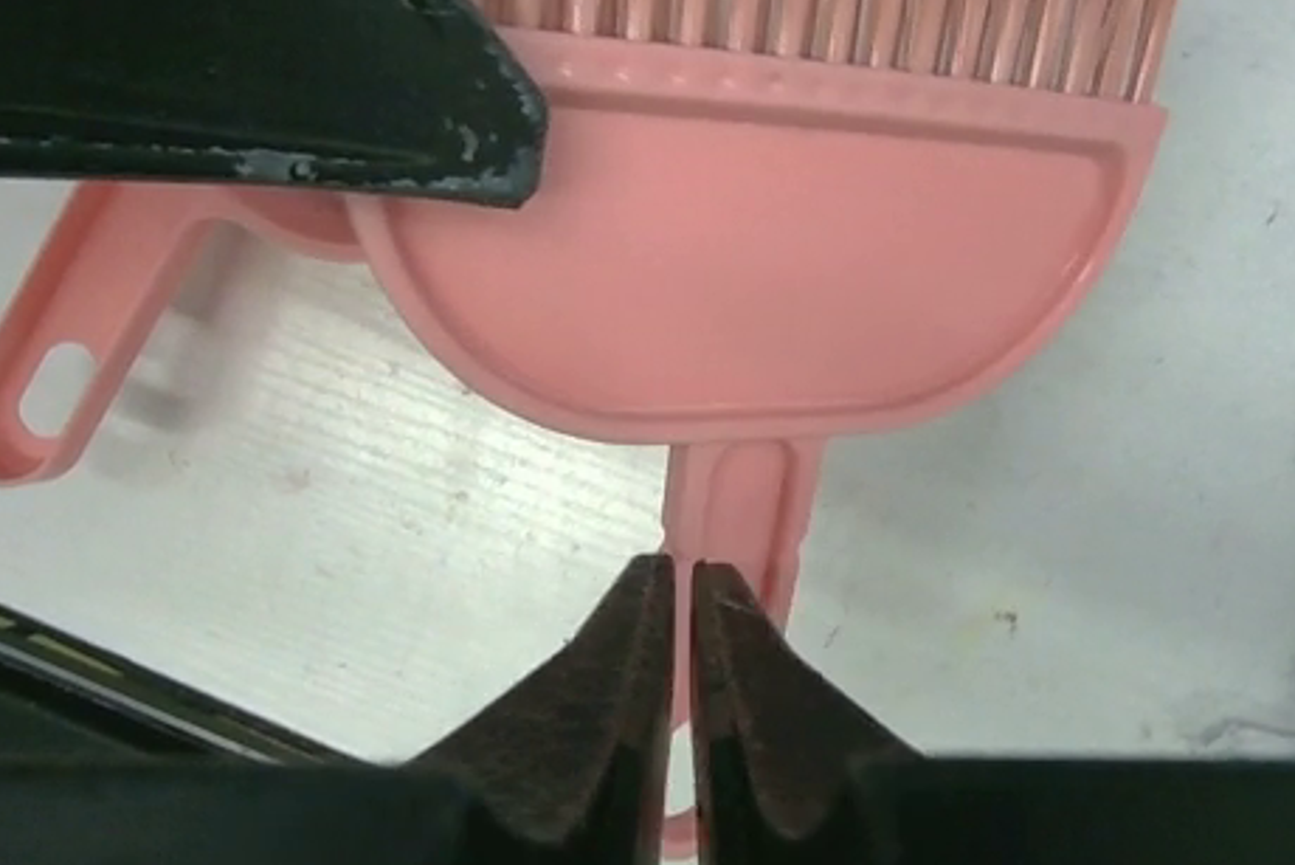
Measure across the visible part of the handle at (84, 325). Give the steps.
Real size: about 2.9 cm
Endpoints: (18, 288), (136, 355)
Size in pixels = sqrt((136 - 18)^2 + (355 - 288)^2) = 136 px
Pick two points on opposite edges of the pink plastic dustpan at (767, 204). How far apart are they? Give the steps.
Real size: about 6.2 cm
Endpoints: (588, 37), (973, 397)
Size in pixels = sqrt((973 - 588)^2 + (397 - 37)^2) = 527 px
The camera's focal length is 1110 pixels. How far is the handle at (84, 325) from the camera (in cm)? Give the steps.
Depth = focal length * real size / size in pixels = 1110 * 2.9 / 136 = 23.7 cm
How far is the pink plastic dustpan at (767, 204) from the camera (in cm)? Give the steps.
Depth = focal length * real size / size in pixels = 1110 * 6.2 / 527 = 13.1 cm
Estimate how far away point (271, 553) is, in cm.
29.3
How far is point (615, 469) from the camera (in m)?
0.282
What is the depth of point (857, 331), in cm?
13.3
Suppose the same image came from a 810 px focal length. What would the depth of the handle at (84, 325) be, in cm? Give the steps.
Depth = focal length * real size / size in pixels = 810 * 2.9 / 136 = 17.3 cm
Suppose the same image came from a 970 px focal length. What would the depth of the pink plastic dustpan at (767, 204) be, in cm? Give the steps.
Depth = focal length * real size / size in pixels = 970 * 6.2 / 527 = 11.4 cm
